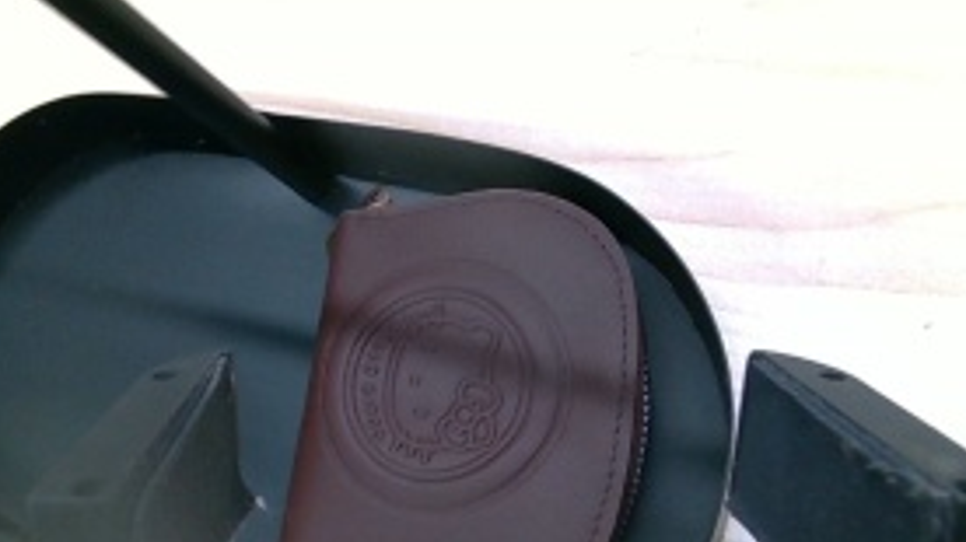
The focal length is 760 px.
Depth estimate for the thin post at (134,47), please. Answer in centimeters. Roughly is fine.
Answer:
17 cm
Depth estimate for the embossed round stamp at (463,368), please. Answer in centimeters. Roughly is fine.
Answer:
18 cm
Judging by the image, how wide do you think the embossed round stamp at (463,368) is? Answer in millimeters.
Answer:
46 mm
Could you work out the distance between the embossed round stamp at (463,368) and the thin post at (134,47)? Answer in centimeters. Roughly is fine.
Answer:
11 cm
